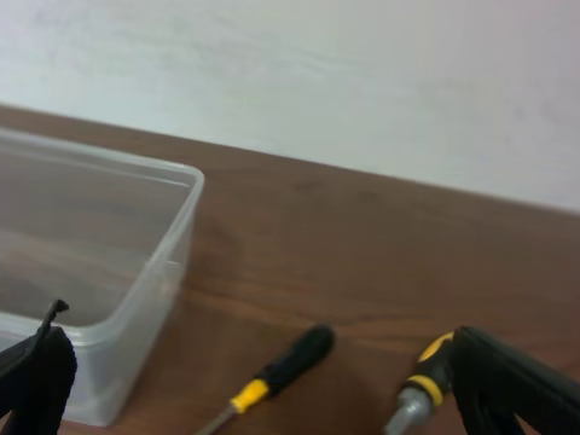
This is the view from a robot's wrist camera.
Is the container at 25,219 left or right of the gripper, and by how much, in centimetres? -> left by 21.3 centimetres
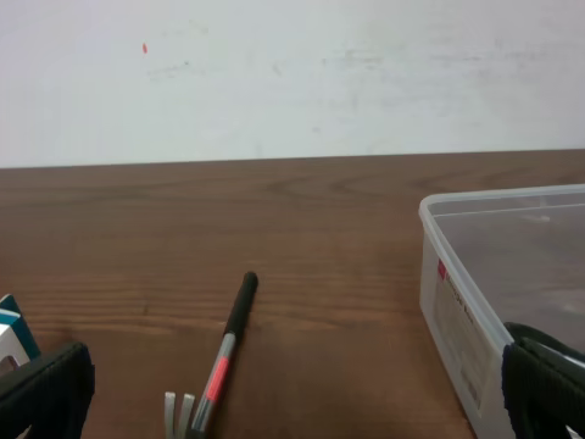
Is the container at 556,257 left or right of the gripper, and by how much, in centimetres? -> right by 22.5 centimetres
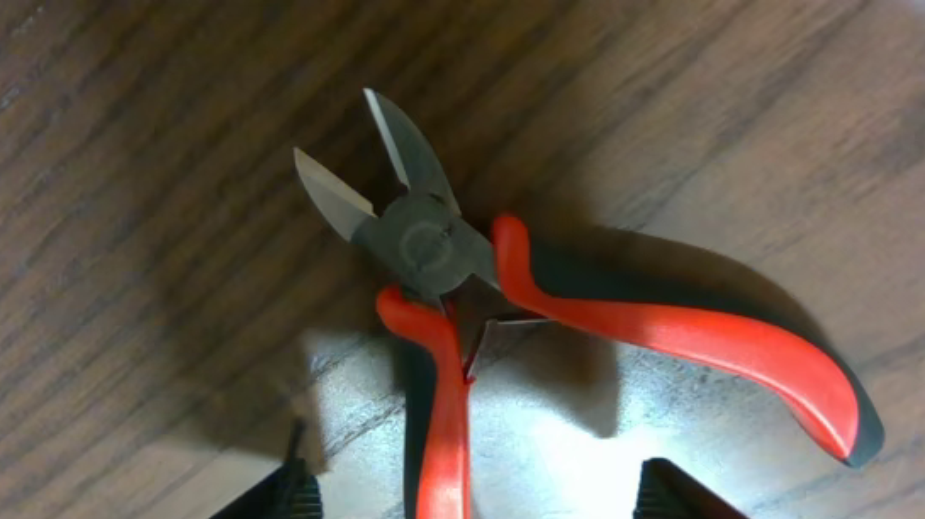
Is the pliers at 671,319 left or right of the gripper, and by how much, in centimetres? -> right by 3.0 centimetres
